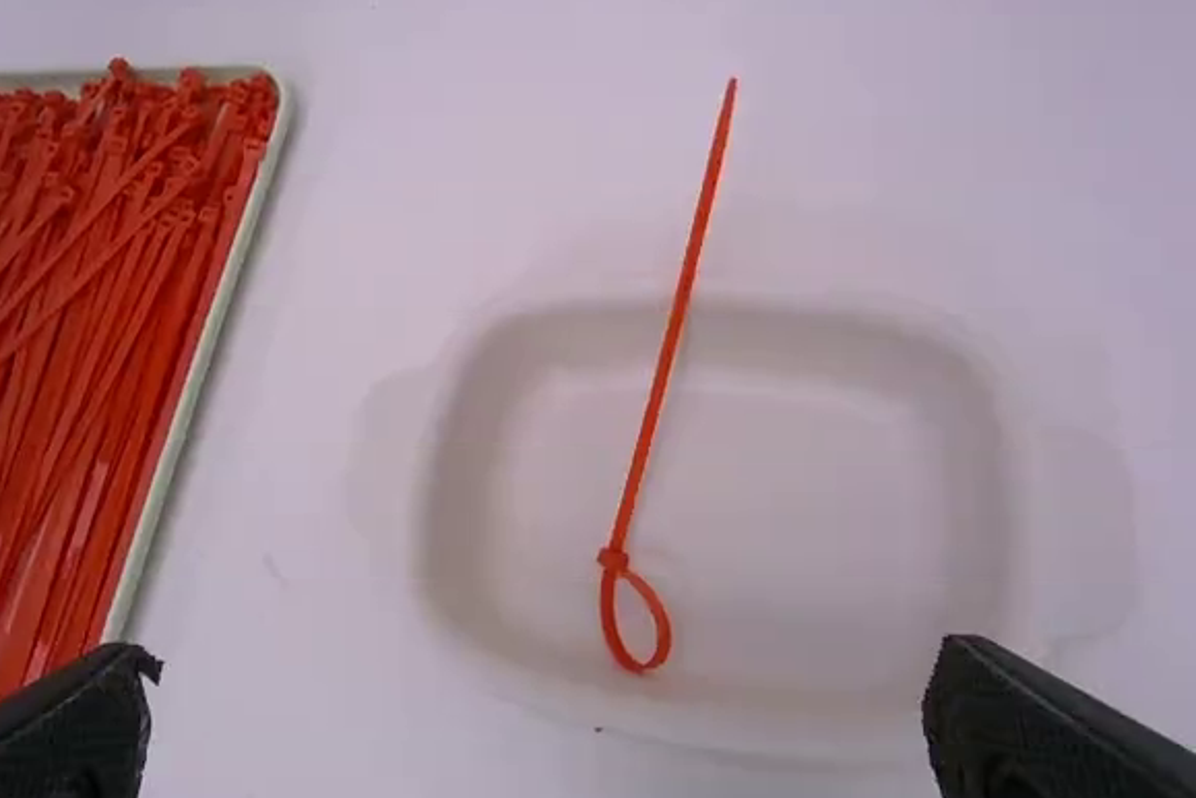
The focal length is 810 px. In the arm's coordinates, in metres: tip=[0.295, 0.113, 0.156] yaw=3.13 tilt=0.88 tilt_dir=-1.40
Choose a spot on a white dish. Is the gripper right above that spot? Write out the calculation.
White dish: at (951, 505)
Spot straight below the gripper: (661, 719)
Error right in the image ≈ 0.097 m
Error up in the image ≈ 0.065 m
Image right, in the arm's axes = (cos(yaw), sin(yaw)) = (cos(3.13), sin(3.13)) = (-1.000, 0.012)
Image up, in the arm's axes = (-sin(yaw), cos(yaw)) = (-0.012, -1.000)
Move = error right × image right + error up × image up = 0.097 × (-1.000, 0.012) + 0.065 × (-0.012, -1.000) = (-0.098, -0.064) m
Goal = tip + move = (0.295, 0.113) + (-0.098, -0.064) = (0.197, 0.049) m
Length of the move = √((-0.098)² + (-0.064)²) = 0.117 m
Lined up (within 0.02 m)? 0.117 ≥ 0.02, so no
